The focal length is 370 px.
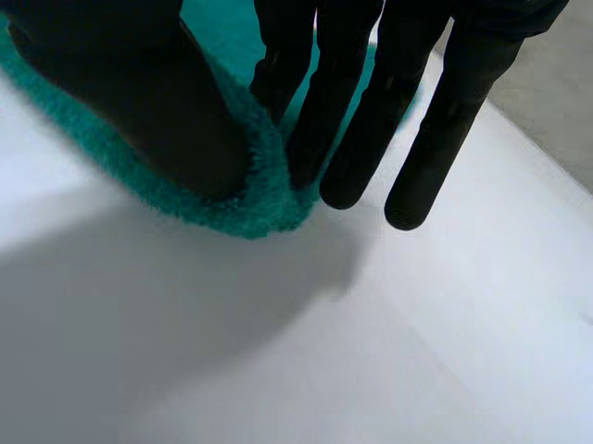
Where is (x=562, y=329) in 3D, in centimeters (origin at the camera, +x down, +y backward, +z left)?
(7.2, -23.4, -17.4)

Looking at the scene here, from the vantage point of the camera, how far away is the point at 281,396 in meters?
0.117

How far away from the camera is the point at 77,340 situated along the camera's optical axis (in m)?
0.102

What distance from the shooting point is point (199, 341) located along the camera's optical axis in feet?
0.380

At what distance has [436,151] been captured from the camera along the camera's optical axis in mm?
123

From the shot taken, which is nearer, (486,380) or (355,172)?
(355,172)

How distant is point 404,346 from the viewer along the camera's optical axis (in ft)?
0.513

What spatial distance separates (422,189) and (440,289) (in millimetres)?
90

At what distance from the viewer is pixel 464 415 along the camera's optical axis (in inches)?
5.89

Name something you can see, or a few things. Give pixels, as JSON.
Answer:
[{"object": "green towel", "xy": [250, 199]}]

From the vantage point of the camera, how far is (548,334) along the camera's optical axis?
8.71 inches

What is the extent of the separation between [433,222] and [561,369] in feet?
0.355

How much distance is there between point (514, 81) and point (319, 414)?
0.614 m

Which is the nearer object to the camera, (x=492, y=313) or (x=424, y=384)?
(x=424, y=384)

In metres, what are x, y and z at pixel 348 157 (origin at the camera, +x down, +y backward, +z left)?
(-0.023, -0.134, -0.020)

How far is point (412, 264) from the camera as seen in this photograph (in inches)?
7.67

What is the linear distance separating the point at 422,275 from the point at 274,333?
0.099 m

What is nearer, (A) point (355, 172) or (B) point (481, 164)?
(A) point (355, 172)
